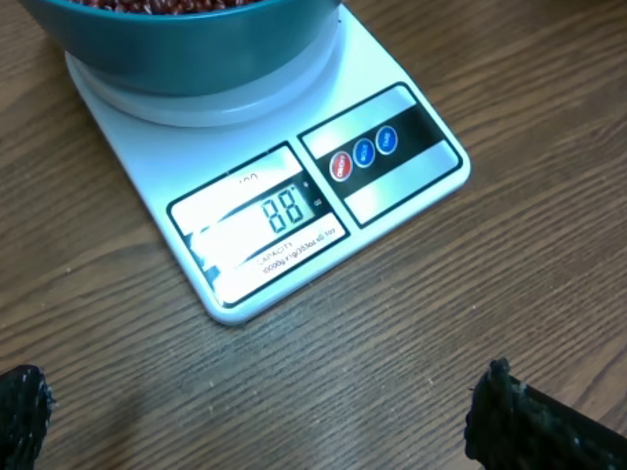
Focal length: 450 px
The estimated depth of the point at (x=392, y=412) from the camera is 199 millimetres.
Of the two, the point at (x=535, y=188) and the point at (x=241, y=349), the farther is the point at (x=535, y=188).
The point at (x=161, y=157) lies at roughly 206 millimetres from the camera.
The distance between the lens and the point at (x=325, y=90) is 230 millimetres.
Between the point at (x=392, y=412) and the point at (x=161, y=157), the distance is 156 millimetres.
